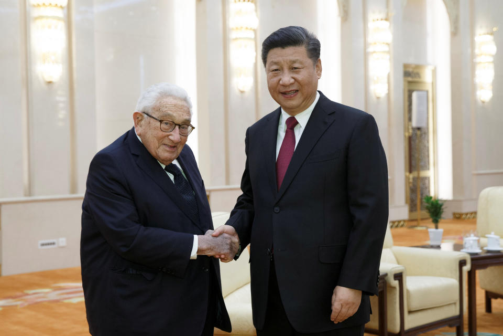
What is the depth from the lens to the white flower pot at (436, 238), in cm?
501.2
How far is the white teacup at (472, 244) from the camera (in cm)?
474.2
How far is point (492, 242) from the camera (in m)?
4.852
